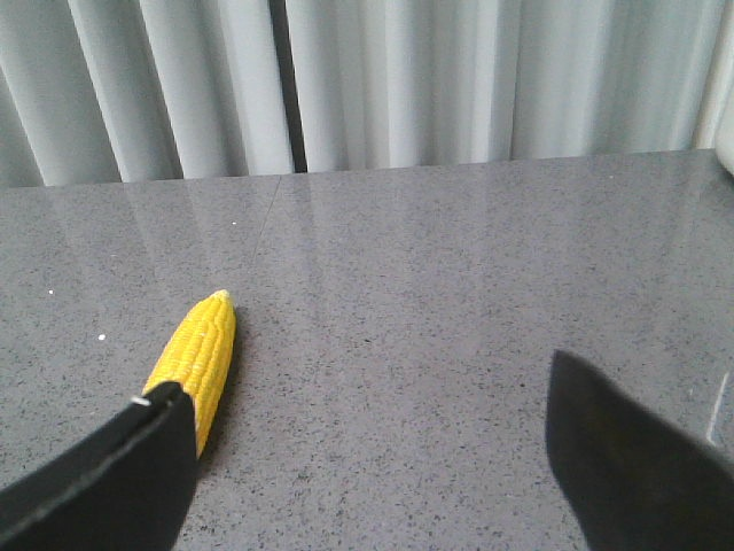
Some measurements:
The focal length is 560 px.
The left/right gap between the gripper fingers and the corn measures 4.7 inches left.
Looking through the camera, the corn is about 15.7 inches away.
